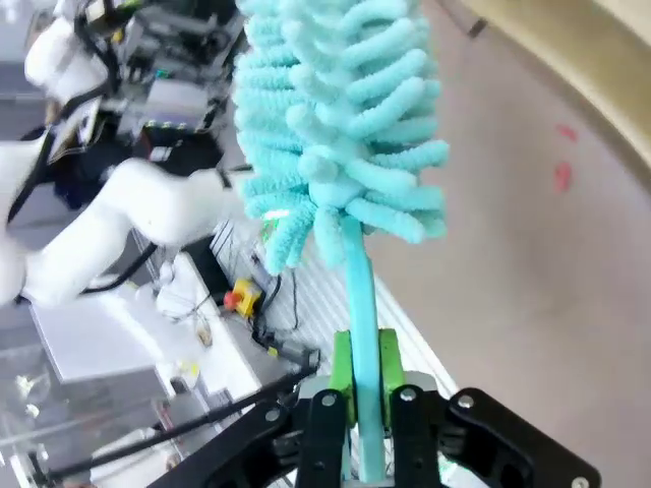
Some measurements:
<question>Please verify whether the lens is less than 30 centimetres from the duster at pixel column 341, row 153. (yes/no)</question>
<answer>Yes.</answer>
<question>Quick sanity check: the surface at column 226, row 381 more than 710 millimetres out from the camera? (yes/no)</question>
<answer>Yes.</answer>
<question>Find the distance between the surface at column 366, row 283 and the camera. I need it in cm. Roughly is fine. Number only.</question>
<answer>13</answer>
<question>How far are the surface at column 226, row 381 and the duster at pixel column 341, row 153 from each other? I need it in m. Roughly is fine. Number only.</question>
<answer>0.94</answer>
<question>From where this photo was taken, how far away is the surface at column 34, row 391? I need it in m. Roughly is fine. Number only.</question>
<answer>1.88</answer>
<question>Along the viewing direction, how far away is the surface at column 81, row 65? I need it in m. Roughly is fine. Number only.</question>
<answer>0.51</answer>
